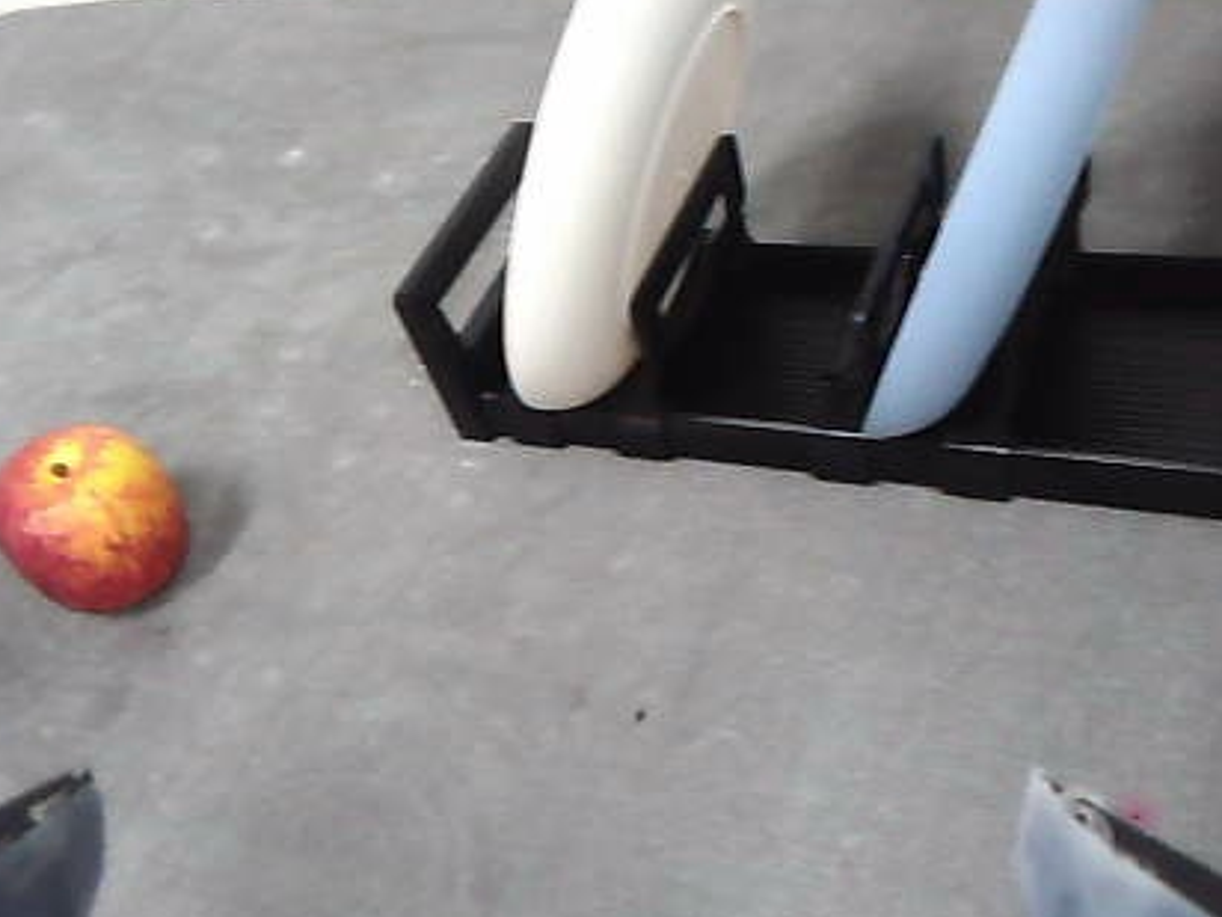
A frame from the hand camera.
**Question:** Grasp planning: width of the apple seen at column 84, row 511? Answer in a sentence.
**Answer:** Side to side, the width of the apple seen at column 84, row 511 is about 79 mm.

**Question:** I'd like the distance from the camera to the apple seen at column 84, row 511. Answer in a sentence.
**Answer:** The range from the camera to the apple seen at column 84, row 511 is 523 mm.

